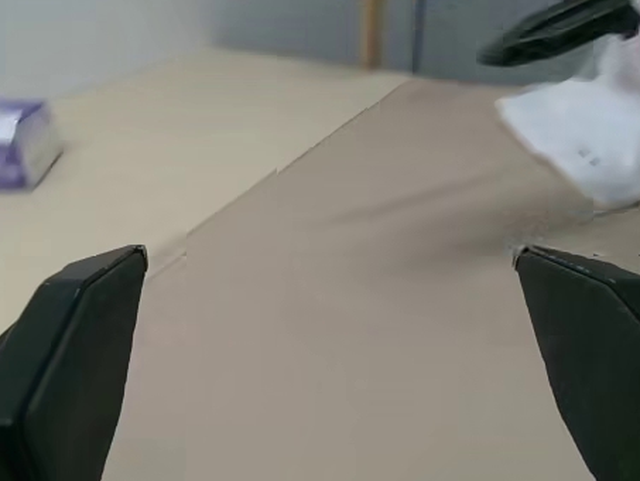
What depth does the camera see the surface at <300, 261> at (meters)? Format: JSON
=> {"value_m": 0.369}
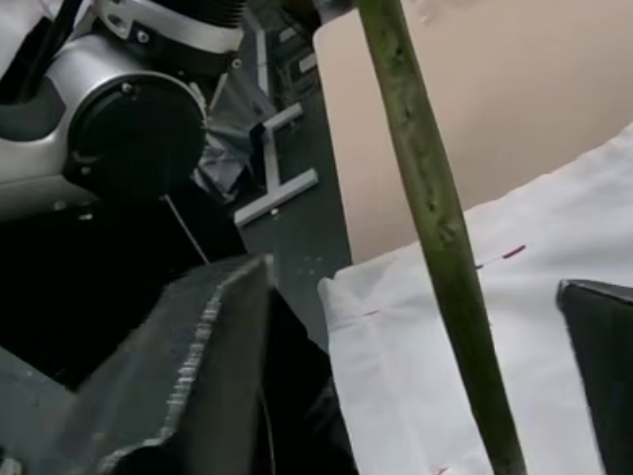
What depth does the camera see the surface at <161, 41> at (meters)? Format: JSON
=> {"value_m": 0.306}
